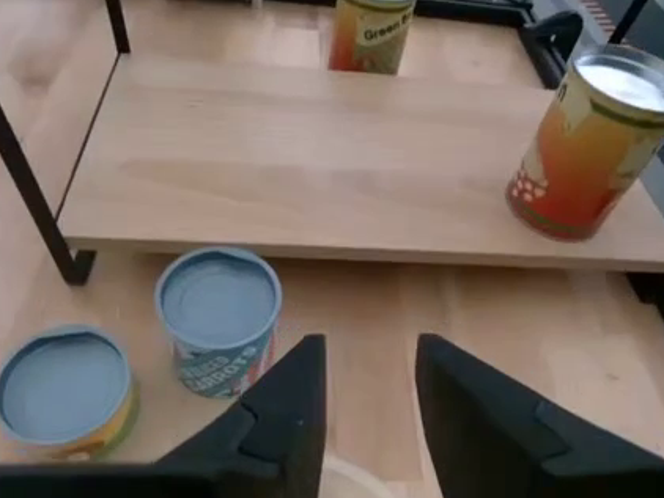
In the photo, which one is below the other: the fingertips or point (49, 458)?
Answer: Point (49, 458)
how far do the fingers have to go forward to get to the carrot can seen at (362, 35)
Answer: Approximately 37.3 cm
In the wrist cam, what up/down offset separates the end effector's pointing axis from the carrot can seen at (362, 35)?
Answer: Up: 9.7 cm
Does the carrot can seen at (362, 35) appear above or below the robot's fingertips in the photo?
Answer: Above
